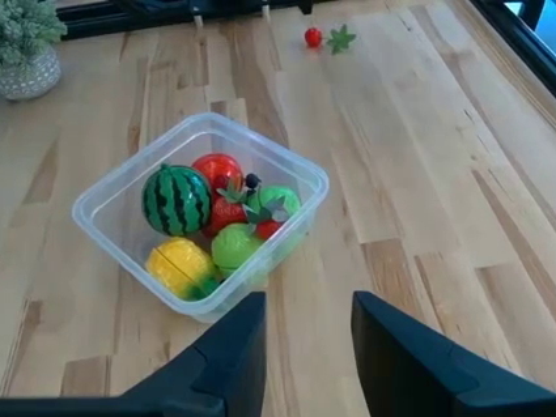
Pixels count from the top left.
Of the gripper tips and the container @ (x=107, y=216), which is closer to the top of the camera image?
The container @ (x=107, y=216).

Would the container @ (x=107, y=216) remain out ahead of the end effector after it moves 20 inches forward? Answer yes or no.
No.

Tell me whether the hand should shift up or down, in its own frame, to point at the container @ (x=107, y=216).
down

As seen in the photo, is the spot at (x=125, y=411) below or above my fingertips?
Below.

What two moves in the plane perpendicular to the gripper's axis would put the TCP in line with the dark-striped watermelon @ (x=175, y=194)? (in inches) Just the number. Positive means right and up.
(-3.8, -1.6)

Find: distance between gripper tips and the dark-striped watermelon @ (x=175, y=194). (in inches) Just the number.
11.1

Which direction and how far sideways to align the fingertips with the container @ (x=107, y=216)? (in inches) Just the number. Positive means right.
-6.7

